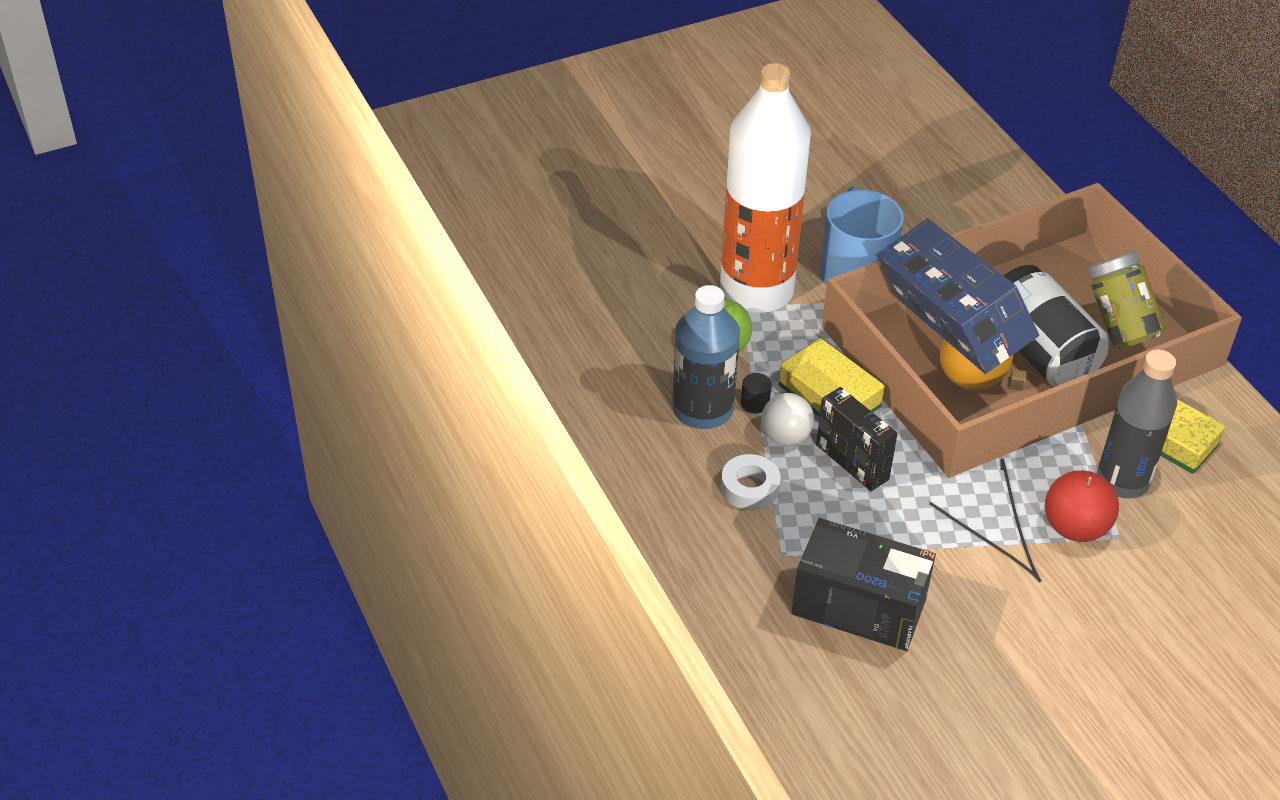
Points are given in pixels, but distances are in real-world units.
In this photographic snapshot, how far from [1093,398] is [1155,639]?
0.977 feet

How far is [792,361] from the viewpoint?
6.669ft

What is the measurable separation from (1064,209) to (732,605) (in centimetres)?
69.0

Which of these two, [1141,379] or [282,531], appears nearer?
[1141,379]

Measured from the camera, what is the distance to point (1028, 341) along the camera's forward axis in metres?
1.942

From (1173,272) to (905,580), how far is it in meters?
0.586

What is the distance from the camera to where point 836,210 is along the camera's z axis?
2.157m

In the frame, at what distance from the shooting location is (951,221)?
225.4cm

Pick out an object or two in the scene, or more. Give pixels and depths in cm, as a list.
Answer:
- sponge [828, 375]: 201.9 cm

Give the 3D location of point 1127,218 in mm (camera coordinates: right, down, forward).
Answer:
(573, -213, 2153)

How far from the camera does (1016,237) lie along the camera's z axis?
2176 mm

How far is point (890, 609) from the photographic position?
1.771 meters

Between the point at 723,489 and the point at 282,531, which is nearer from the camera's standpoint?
the point at 723,489

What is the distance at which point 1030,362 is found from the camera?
80.71 inches

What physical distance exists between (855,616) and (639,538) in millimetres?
245

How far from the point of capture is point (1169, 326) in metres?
2.128

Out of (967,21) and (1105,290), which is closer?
(1105,290)

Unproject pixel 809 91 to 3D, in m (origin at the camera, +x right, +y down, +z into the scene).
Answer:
(0.225, -0.409, 2.431)
